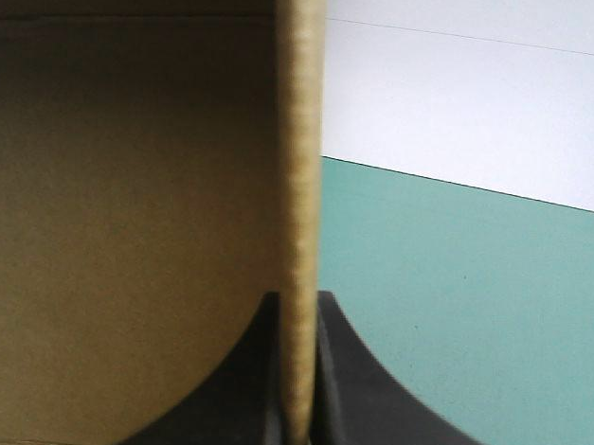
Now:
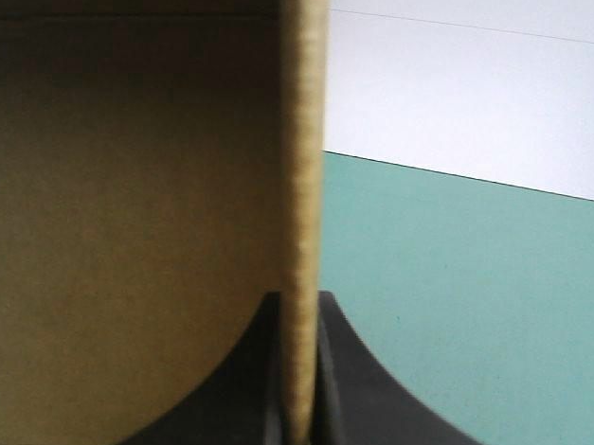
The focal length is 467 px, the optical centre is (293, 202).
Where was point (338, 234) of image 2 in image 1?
[356, 242]
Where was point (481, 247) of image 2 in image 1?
[498, 259]
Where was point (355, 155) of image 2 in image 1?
[374, 166]
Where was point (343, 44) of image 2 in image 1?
[364, 58]
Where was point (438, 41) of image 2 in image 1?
[457, 55]
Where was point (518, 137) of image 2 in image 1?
[537, 151]
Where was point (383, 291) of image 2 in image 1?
[399, 299]
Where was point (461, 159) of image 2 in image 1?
[479, 172]
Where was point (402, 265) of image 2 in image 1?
[418, 275]
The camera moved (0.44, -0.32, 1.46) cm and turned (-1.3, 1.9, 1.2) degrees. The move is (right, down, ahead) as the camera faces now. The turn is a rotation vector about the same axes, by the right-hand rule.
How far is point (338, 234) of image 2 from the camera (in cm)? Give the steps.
Match in image 1: (356, 242)
Lens distortion: small
Corrected for the turn = (356, 242) rotated by (1.3, -1.9, -1.2) degrees = (341, 230)
Parallax in y = 230 - 234 = -4 px, too small to triangulate
Depth by eye: about 57.1 cm
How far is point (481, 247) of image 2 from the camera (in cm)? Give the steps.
Match in image 1: (498, 259)
Lens distortion: small
Corrected for the turn = (498, 259) rotated by (1.3, -1.9, -1.2) degrees = (480, 243)
Parallax in y = 243 - 247 = -4 px, too small to triangulate
Depth by eye: about 56.2 cm
